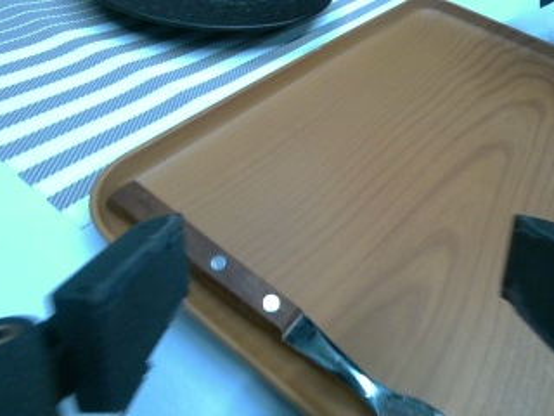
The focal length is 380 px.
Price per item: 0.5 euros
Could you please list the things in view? Brown tray, wooden-handled metal utensil, striped cloth, dark round item, black gripper fingers
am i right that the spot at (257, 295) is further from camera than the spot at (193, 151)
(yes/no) No.
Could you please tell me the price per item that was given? 0.5 euros
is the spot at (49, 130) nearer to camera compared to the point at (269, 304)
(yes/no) No.
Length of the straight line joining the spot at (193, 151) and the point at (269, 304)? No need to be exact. About 10cm.
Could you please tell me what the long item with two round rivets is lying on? It is lying on a brown wood-grain tray.
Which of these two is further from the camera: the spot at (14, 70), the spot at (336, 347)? The spot at (14, 70).
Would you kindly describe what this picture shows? A utensil with a wooden handle and a metal shaft lies along the edge of a brown wood-grain tray, with a striped cloth and a dark round item behind it and black gripper fingers at the sides.
